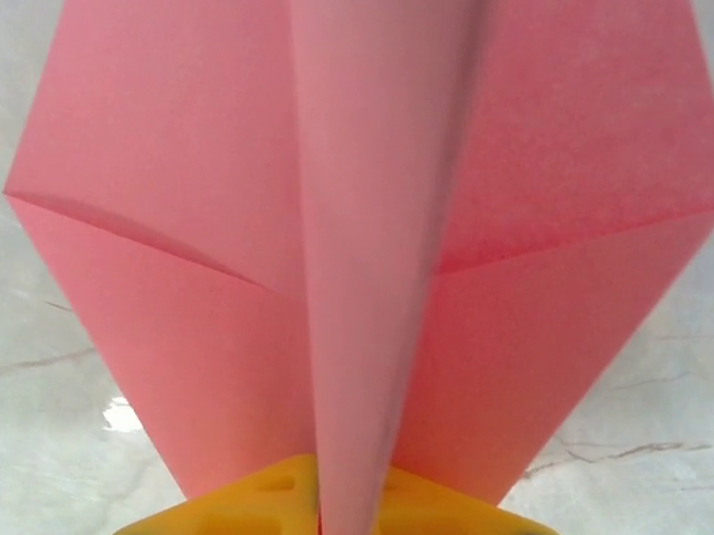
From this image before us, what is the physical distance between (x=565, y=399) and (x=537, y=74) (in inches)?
2.15

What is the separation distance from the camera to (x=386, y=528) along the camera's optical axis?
66 millimetres

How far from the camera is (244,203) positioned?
84mm

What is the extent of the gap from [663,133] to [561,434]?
0.055 m

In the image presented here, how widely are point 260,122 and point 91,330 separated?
1.88 inches

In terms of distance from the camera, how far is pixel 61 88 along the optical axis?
83 mm

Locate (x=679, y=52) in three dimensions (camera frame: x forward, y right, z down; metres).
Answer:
(0.082, 0.048, -0.032)

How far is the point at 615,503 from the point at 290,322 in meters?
0.073

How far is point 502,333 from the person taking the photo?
0.088 metres

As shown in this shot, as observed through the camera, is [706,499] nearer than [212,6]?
No

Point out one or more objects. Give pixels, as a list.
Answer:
- salmon-pink paper plane (356, 224)

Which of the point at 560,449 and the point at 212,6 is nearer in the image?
the point at 212,6

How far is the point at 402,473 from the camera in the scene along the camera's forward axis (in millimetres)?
80

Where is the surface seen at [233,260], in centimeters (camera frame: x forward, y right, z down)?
(8.6, -2.0, -0.1)

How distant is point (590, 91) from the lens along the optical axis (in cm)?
8.3

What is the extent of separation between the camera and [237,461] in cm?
9.8

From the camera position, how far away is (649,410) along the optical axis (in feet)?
0.323
